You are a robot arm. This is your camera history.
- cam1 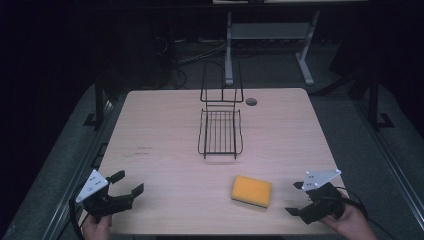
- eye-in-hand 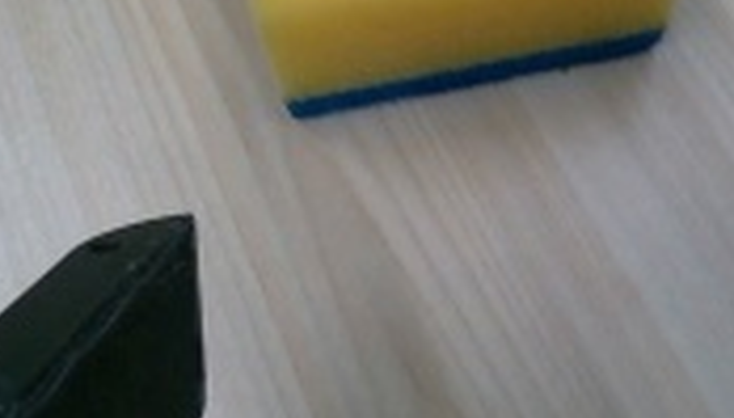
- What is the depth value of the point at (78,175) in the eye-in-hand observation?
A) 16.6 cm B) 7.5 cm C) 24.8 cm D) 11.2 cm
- A
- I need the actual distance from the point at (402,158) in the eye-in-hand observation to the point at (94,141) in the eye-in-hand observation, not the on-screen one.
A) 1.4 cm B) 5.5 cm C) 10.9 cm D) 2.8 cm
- B
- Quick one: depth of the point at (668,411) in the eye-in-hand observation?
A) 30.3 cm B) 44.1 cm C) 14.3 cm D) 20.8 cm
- C
